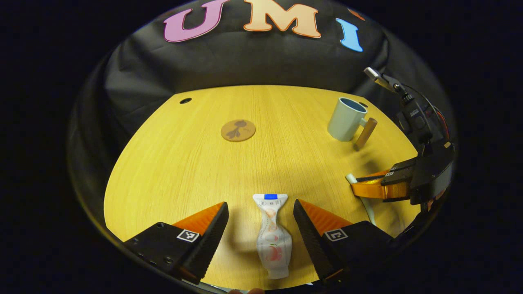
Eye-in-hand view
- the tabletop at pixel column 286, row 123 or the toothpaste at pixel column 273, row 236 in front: toothpaste
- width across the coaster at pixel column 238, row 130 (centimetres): 7.7
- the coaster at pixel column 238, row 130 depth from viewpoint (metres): 0.280
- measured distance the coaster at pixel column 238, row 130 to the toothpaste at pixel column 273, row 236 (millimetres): 236
